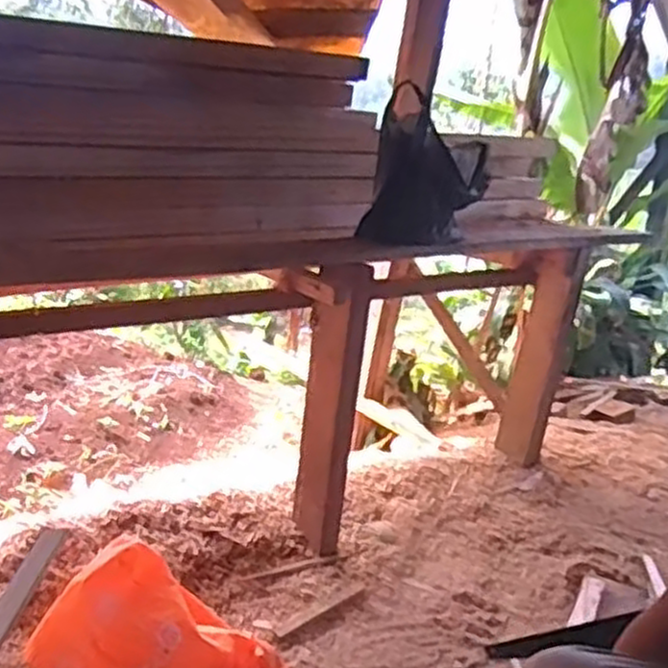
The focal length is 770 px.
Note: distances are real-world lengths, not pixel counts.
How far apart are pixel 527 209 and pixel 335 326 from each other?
103.4cm

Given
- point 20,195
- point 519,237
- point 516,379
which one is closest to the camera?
point 20,195

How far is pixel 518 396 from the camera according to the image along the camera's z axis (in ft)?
7.538

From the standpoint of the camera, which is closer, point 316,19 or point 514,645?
point 514,645

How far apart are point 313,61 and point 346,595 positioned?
1247mm

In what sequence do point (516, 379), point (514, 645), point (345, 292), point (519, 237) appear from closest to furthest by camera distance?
point (514, 645) → point (345, 292) → point (519, 237) → point (516, 379)

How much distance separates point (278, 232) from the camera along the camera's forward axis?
1.699 meters

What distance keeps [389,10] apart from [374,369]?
1.150 metres

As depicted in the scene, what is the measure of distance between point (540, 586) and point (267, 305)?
2.831ft

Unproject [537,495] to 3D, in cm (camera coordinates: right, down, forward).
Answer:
(53.9, 43.8, 217.5)

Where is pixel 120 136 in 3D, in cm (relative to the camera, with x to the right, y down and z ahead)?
(-41.8, -38.6, 146.5)

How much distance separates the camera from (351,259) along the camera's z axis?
1.649 meters

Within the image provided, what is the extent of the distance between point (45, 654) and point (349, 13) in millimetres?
1842

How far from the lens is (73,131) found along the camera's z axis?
4.559 feet

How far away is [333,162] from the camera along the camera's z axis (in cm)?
183.3

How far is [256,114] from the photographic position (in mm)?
1753

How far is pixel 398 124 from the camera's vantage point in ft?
5.323

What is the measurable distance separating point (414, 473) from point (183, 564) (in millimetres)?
805

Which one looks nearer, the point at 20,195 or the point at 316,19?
the point at 20,195

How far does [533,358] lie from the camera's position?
2243mm

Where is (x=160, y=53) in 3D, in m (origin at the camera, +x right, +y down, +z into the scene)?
(-0.375, -0.607, 1.634)

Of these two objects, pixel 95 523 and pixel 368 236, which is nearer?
pixel 95 523

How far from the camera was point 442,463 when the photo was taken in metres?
2.250
